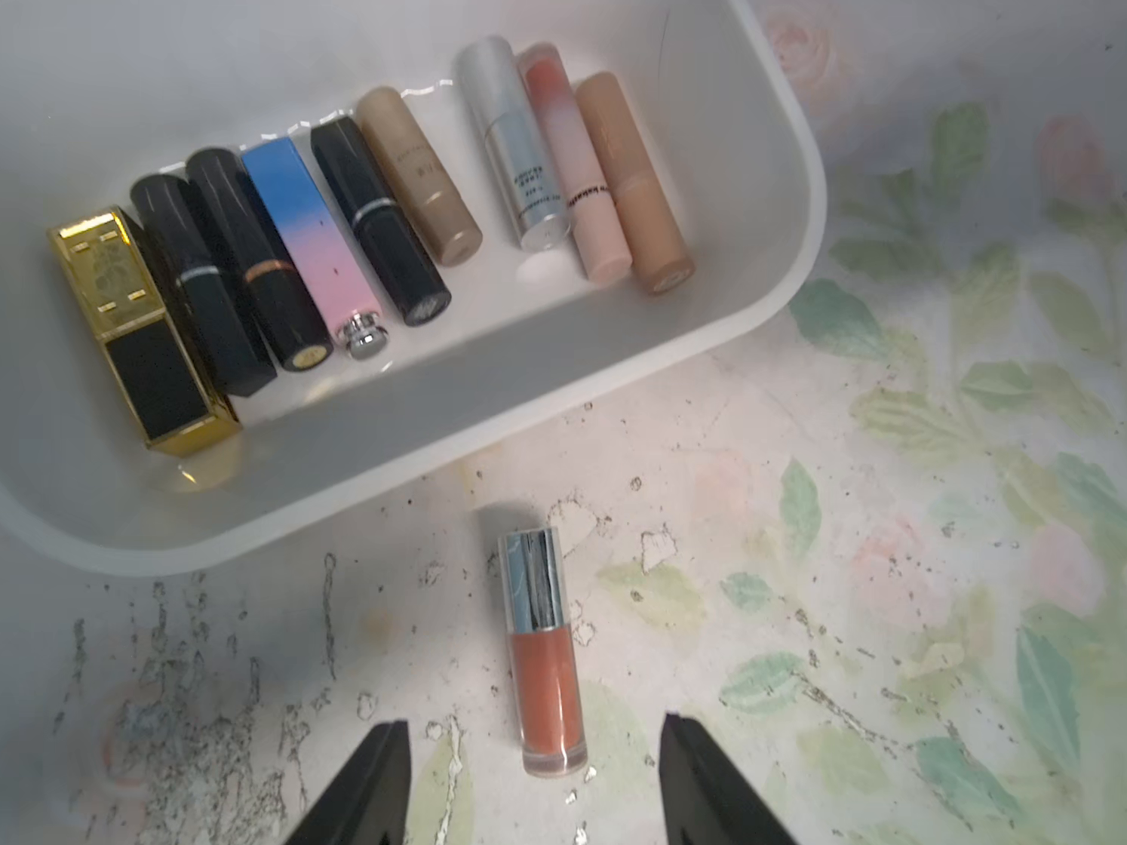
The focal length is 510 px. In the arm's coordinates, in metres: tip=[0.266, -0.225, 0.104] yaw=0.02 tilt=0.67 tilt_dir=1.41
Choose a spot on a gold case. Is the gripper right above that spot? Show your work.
Gold case: pixel (131, 324)
Spot straight below the gripper: (497, 638)
Gap right in the image ≈ -0.123 m
Gap up in the image ≈ 0.098 m
Image right, in the arm's axes = (cos(yaw), sin(yaw)) = (cos(0.02), sin(0.02)) = (1.000, 0.020)
Image up, in the arm's axes = (-sin(yaw), cos(yaw)) = (-0.020, 1.000)
Move = gap right * image right + gap up * image up = -0.123 * (1.000, 0.020) + 0.098 * (-0.020, 1.000) = (-0.125, 0.096) m
New position = tip + move = (0.266, -0.225) + (-0.125, 0.096) = (0.141, -0.129) m
Length of the move = sqrt((-0.125)^2 + 0.096^2) = 0.158 m
Lined up (within 0.02 m)? 0.158 >= 0.02, so no
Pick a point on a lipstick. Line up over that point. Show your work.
Lipstick: pixel (545, 646)
Spot straight below the gripper: (497, 638)
Gap right in the image ≈ 0.014 m
Gap up in the image ≈ 0.000 m
Image right, in the arm's axes = (cos(yaw), sin(yaw)) = (cos(0.02), sin(0.02)) = (1.000, 0.020)
Image up, in the arm's axes = (-sin(yaw), cos(yaw)) = (-0.020, 1.000)
Move = gap right * image right + gap up * image up = 0.014 * (1.000, 0.020) + 0.000 * (-0.020, 1.000) = (0.014, 0.000) m
New position = tip + move = (0.266, -0.225) + (0.014, 0.000) = (0.280, -0.225) m
Length of the move = sqrt(0.014^2 + 0.000^2) = 0.014 m
Lined up to begin with (within 0.02 m)? 0.014 < 0.02, so yes
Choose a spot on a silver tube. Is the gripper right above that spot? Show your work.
Silver tube: pixel (516, 142)
Spot straight below the gripper: (497, 638)
Gap right in the image ≈ 0.004 m
Gap up in the image ≈ 0.177 m
Image right, in the arm's axes = (cos(yaw), sin(yaw)) = (cos(0.02), sin(0.02)) = (1.000, 0.020)
Image up, in the arm's axes = (-sin(yaw), cos(yaw)) = (-0.020, 1.000)
Move = gap right * image right + gap up * image up = 0.004 * (1.000, 0.020) + 0.177 * (-0.020, 1.000) = (0.000, 0.177) m
New position = tip + move = (0.266, -0.225) + (0.000, 0.177) = (0.266, -0.048) m
Length of the move = sqrt(0.000^2 + 0.177^2) = 0.177 m
Lined up (within 0.02 m)? 0.177 >= 0.02, so no
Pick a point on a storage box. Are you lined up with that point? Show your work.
Storage box: pixel (814, 216)
Spot straight below the gripper: (497, 638)
Gap right in the image ≈ 0.092 m
Gap up in the image ≈ 0.124 m
Image right, in the arm's axes = (cos(yaw), sin(yaw)) = (cos(0.02), sin(0.02)) = (1.000, 0.020)
Image up, in the arm's axes = (-sin(yaw), cos(yaw)) = (-0.020, 1.000)
Move = gap right * image right + gap up * image up = 0.092 * (1.000, 0.020) + 0.124 * (-0.020, 1.000) = (0.090, 0.126) m
New position = tip + move = (0.266, -0.225) + (0.090, 0.126) = (0.356, -0.099) m
Length of the move = sqrt(0.090^2 + 0.126^2) = 0.155 m
Lined up (within 0.02 m)? 0.155 >= 0.02, so no
